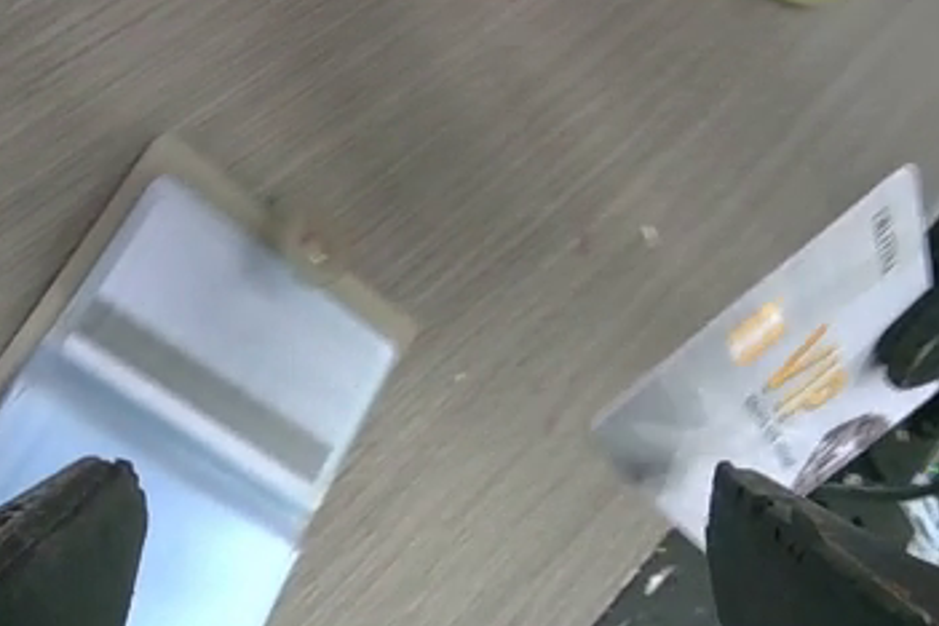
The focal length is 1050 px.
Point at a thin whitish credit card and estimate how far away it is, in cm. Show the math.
Location: (777, 391)
Endpoints: (653, 495), (929, 271)
Apparent size = sqrt((929 - 653)^2 + (495 - 271)^2) = 355 px
Actual size: about 5.3 cm
Distance = focal length * actual size / apparent size = 1050 * 5.3 / 355 = 15.7 cm
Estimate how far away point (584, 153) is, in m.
0.41
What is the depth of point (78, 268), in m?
0.30
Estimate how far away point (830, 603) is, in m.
0.10
